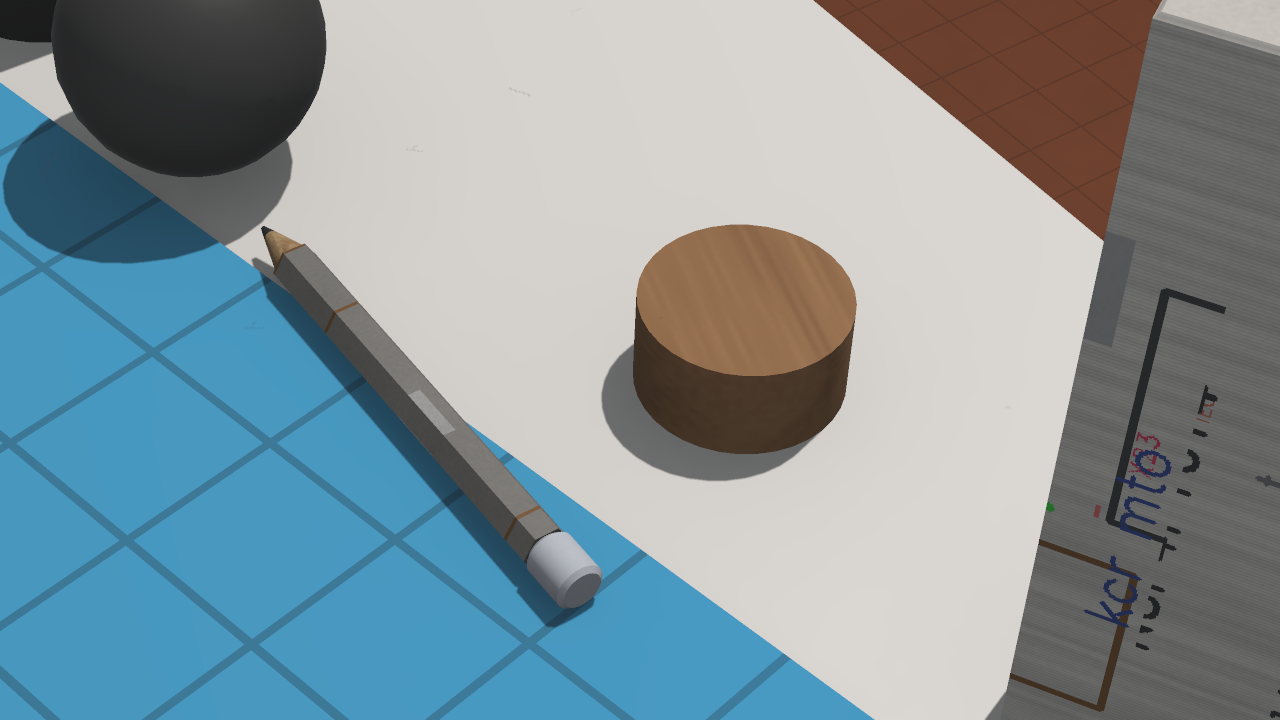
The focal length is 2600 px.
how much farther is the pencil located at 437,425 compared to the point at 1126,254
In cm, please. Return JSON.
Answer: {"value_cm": 14.3}
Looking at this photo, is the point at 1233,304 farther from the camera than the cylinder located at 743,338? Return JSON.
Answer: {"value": false}
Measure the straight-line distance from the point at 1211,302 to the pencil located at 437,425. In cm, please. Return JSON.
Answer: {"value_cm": 18.6}
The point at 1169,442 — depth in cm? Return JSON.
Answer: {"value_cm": 36.9}
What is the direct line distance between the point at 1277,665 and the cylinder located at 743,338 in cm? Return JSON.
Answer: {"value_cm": 14.2}
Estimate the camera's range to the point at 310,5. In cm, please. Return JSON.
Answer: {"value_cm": 53.6}
